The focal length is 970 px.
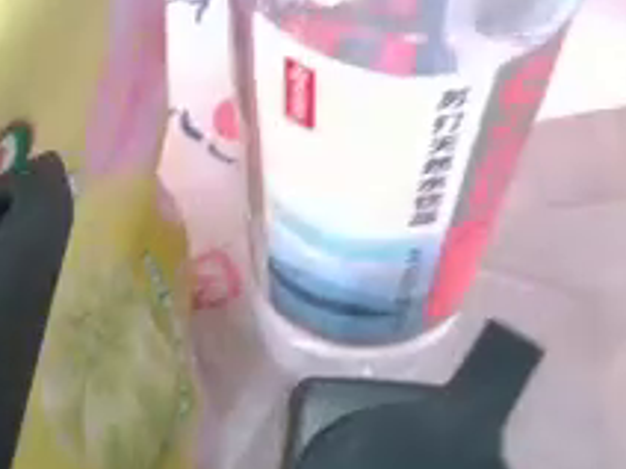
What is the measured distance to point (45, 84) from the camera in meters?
0.13

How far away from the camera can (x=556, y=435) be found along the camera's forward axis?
0.809 feet

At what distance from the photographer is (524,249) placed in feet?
0.88

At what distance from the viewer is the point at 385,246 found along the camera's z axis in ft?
0.58

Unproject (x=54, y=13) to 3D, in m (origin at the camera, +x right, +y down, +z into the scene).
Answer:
(-0.034, -0.029, 0.127)

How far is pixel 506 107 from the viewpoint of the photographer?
0.15 m

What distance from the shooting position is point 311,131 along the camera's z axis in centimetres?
14.4

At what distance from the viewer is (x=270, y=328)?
0.24m

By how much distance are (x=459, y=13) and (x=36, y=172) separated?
0.189 feet

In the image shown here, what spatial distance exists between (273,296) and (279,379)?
38mm

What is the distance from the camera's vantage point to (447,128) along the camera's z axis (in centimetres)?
14.5

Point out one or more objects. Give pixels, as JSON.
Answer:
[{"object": "clear bottle", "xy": [388, 87]}]

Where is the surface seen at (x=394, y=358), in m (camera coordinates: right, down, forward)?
(0.020, 0.030, 0.234)

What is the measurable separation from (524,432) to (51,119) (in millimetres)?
161
